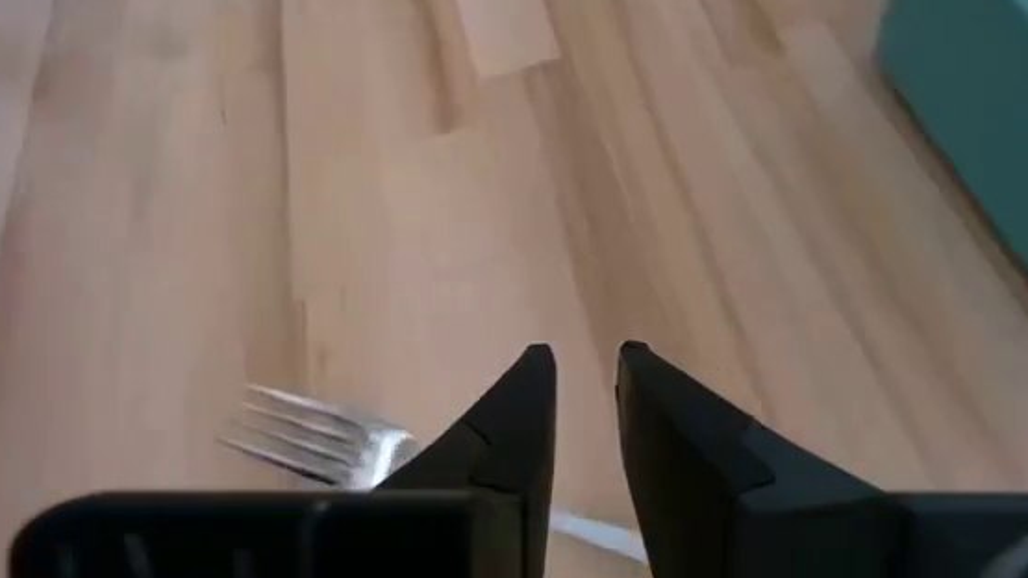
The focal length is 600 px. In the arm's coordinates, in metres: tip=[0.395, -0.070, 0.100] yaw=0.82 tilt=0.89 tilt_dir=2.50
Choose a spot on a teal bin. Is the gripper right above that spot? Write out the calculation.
Teal bin: pixel (1023, 112)
Going straight down, the gripper lands at: (609, 472)
Offset right in the image ≈ 0.130 m
Offset up in the image ≈ 0.090 m
Image right, in the arm's axes = (cos(yaw), sin(yaw)) = (cos(0.82), sin(0.82)) = (0.682, 0.731)
Image up, in the arm's axes = (-sin(yaw), cos(yaw)) = (-0.731, 0.682)
Move = offset right · image right + offset up · image up = 0.130 · (0.682, 0.731) + 0.090 · (-0.731, 0.682) = (0.023, 0.156) m
New position = tip + move = (0.395, -0.070) + (0.023, 0.156) = (0.418, 0.086) m
Length of the move = √(0.023² + 0.156²) = 0.158 m
Lined up (within 0.02 m)? 0.158 ≥ 0.02, so no
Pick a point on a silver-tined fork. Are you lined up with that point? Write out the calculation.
Silver-tined fork: pixel (330, 443)
Going straight down, the gripper lands at: (609, 472)
Offset right in the image ≈ -0.098 m
Offset up in the image ≈ 0.011 m
Image right, in the arm's axes = (cos(yaw), sin(yaw)) = (cos(0.82), sin(0.82)) = (0.682, 0.731)
Image up, in the arm's axes = (-sin(yaw), cos(yaw)) = (-0.731, 0.682)
Move = offset right · image right + offset up · image up = -0.098 · (0.682, 0.731) + 0.011 · (-0.731, 0.682) = (-0.075, -0.064) m
New position = tip + move = (0.395, -0.070) + (-0.075, -0.064) = (0.320, -0.134) m
Length of the move = √((-0.075)² + (-0.064)²) = 0.099 m
Lined up (within 0.02 m)? 0.099 ≥ 0.02, so no
